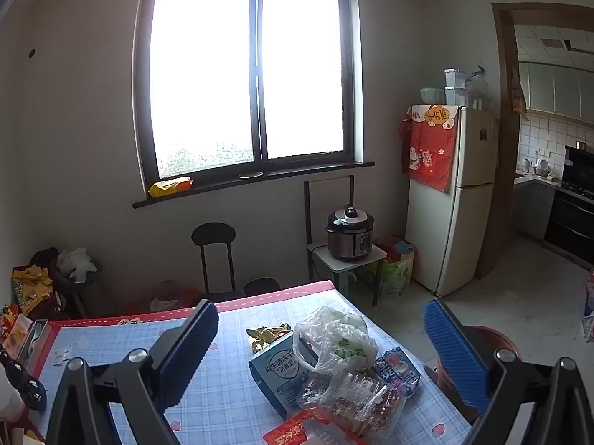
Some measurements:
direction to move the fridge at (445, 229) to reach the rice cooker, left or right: left
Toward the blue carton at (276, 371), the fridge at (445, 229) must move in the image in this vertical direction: down.
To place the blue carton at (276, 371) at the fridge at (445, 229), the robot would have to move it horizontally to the right in the image.
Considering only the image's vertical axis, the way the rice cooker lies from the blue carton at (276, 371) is up.
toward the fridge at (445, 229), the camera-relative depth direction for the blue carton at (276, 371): farther
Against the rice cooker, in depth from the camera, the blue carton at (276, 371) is closer.
